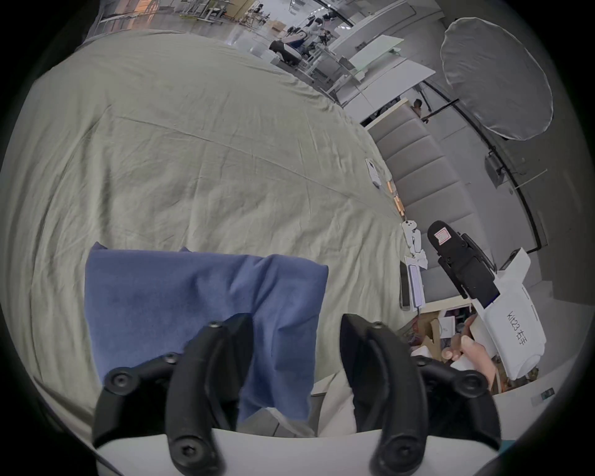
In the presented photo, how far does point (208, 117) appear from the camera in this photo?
241 mm

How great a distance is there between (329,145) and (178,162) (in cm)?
44.5

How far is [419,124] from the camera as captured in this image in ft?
2.315

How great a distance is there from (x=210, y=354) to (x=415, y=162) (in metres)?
1.039

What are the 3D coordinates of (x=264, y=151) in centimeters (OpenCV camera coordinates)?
(-6.3, -16.3, 30.1)

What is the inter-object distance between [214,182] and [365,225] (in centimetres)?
38.1

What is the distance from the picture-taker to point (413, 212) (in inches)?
29.01

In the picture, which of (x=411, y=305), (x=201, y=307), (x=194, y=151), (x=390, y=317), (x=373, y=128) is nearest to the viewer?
(x=201, y=307)

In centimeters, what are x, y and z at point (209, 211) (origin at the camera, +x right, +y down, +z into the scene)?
(-11.0, -3.4, 20.2)

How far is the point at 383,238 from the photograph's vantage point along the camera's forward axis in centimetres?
50.7

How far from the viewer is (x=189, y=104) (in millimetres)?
222

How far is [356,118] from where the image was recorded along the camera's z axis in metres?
2.371

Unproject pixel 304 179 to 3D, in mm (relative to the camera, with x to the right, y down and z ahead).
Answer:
(14, -121, 349)

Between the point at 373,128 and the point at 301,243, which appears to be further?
the point at 373,128

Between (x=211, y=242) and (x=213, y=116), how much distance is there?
24.4cm

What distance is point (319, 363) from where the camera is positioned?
0.224 m

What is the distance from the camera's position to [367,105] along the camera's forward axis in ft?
7.258

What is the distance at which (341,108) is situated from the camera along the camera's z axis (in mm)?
866

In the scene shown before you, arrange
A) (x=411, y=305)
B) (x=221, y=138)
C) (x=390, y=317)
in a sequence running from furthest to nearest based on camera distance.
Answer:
(x=411, y=305) > (x=390, y=317) > (x=221, y=138)

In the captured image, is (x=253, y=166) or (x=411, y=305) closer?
(x=253, y=166)

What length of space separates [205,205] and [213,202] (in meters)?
0.011

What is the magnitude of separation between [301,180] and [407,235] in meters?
0.577

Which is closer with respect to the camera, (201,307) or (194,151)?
(201,307)
